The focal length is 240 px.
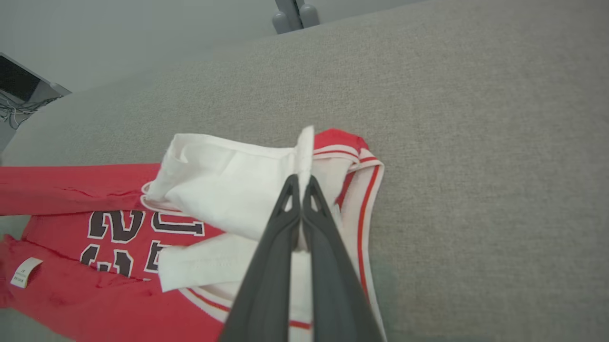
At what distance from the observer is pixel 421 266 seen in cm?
14.6

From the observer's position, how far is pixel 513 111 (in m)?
0.17

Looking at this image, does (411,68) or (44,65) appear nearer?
(411,68)

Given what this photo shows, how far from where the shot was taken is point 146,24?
0.61 meters

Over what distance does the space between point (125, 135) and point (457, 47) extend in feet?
1.28

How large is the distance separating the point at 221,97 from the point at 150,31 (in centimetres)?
55.9

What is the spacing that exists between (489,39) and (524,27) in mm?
35

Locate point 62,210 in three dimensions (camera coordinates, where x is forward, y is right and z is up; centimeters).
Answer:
(24.9, -27.0, -4.8)

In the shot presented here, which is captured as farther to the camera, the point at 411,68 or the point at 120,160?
the point at 120,160

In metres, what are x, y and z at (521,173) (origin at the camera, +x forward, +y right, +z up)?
(0.151, 0.147, -0.004)

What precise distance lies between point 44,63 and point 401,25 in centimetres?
117.7

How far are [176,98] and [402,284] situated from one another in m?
0.33

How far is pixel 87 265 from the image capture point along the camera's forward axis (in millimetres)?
220

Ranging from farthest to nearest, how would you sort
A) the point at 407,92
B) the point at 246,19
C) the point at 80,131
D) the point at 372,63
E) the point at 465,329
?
1. the point at 246,19
2. the point at 80,131
3. the point at 372,63
4. the point at 407,92
5. the point at 465,329

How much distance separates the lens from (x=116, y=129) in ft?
1.03

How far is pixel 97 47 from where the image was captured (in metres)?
0.69

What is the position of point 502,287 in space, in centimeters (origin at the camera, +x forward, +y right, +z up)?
(13.0, 11.6, -7.0)

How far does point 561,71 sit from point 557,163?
8.6cm

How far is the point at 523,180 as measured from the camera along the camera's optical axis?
14.9 centimetres

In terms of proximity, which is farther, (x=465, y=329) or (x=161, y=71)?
(x=161, y=71)

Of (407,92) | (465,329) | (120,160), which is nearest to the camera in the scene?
(465,329)

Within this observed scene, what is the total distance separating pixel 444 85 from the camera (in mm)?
195

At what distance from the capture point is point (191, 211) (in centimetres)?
14.0
